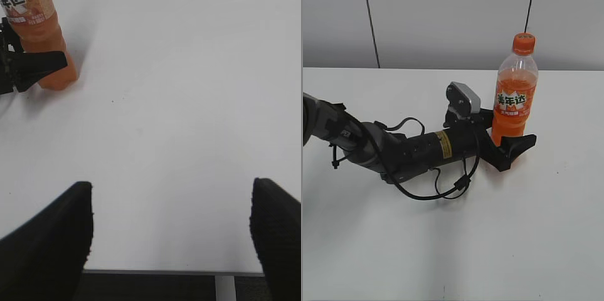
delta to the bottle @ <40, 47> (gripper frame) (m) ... left: 0.170, up: 0.013 and forward: 0.329
